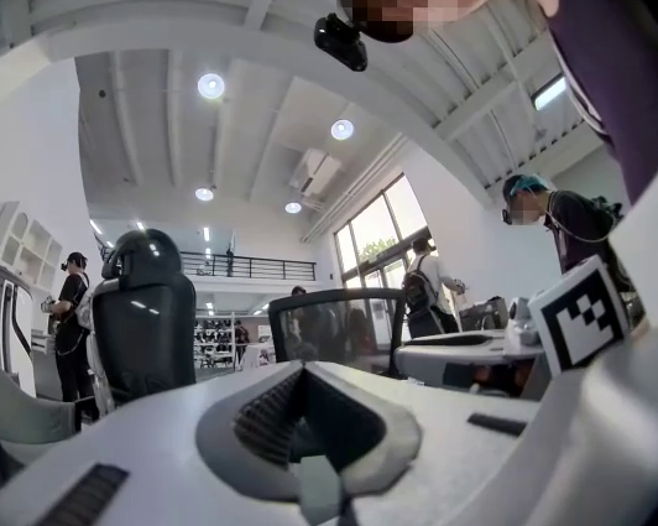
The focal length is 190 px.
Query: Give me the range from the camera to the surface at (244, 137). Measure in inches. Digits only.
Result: 163.1
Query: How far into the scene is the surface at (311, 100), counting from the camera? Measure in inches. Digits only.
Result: 142.6
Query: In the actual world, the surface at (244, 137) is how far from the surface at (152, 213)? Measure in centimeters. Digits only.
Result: 348.7
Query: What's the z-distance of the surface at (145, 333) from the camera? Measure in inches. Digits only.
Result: 13.1
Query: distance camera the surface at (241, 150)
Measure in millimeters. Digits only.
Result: 4461
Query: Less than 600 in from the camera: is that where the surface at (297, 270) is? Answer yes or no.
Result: yes
